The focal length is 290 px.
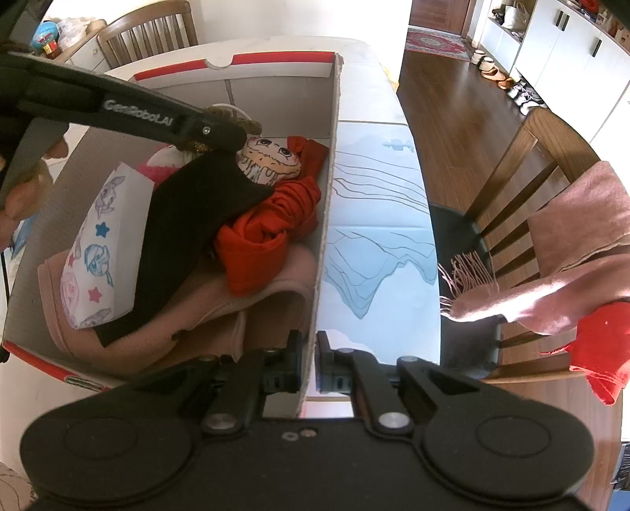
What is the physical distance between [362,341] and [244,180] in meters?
0.14

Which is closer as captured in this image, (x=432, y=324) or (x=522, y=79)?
(x=432, y=324)

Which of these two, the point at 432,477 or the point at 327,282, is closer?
the point at 432,477

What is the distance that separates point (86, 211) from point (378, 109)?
336 mm

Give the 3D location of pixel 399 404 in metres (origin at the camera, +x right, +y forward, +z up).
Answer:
(0.021, 0.061, -0.031)

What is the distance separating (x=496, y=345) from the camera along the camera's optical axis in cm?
49.8

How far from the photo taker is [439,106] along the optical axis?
4.545 ft

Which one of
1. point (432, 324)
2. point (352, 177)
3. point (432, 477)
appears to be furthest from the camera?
point (352, 177)

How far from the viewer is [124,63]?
858 millimetres

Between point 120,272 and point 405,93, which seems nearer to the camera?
point 120,272

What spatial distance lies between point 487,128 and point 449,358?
4.931 ft

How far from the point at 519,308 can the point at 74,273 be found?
1.867ft

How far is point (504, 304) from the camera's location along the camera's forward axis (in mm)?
407

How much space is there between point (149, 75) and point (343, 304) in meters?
0.29

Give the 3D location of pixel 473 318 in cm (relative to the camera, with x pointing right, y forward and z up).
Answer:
(29.8, 46.2, -8.8)

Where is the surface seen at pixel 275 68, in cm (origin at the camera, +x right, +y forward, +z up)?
(-2.8, 21.2, 17.6)

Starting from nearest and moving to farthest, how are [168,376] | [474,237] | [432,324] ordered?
[168,376], [432,324], [474,237]

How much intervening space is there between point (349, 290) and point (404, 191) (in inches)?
4.59

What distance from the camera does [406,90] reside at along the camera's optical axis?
1448 millimetres

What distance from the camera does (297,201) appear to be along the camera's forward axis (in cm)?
19.4

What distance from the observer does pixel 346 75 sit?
1.151 ft

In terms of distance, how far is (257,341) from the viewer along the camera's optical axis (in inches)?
7.65

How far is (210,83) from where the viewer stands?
229 millimetres
